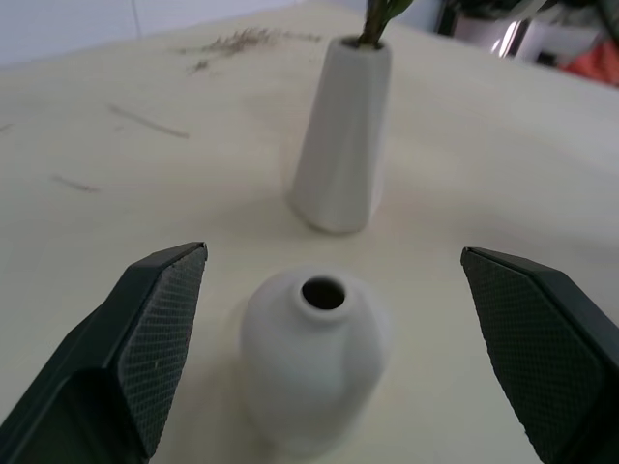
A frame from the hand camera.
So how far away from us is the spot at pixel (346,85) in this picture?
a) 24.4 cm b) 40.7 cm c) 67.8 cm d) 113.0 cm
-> a) 24.4 cm
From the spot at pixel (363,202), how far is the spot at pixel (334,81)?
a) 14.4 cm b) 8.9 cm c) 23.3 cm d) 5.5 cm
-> b) 8.9 cm
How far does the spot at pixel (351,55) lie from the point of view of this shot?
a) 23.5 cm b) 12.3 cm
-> a) 23.5 cm
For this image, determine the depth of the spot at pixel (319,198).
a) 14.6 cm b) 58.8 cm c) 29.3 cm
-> c) 29.3 cm
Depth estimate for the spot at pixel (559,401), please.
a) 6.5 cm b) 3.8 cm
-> a) 6.5 cm
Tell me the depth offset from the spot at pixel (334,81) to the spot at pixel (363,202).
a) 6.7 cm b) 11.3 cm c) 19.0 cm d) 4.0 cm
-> d) 4.0 cm
